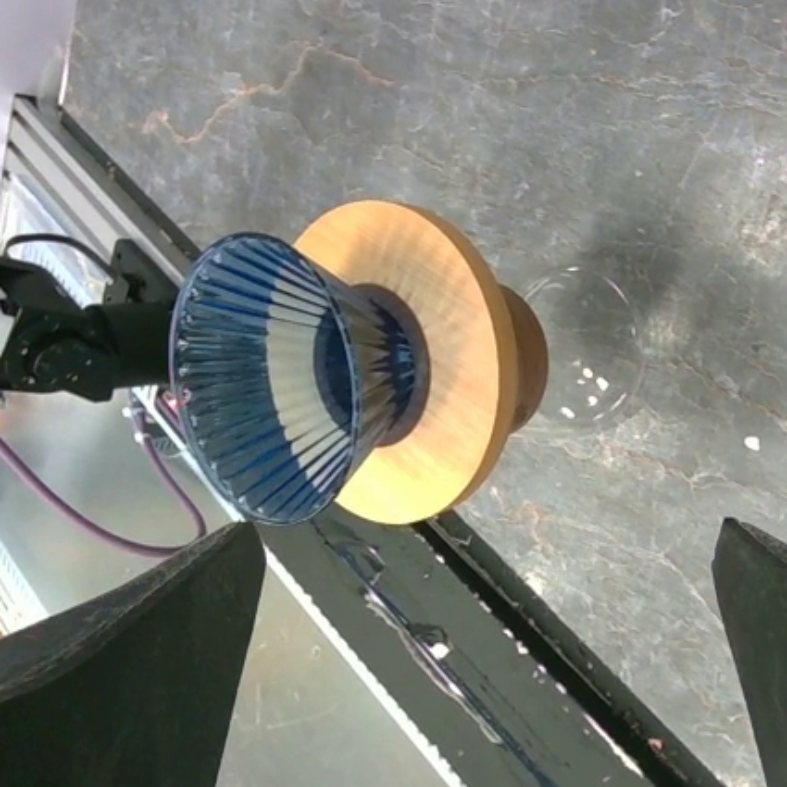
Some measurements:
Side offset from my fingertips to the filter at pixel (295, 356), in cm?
7.5 centimetres left
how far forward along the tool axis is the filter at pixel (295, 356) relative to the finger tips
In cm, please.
14.4 centimetres
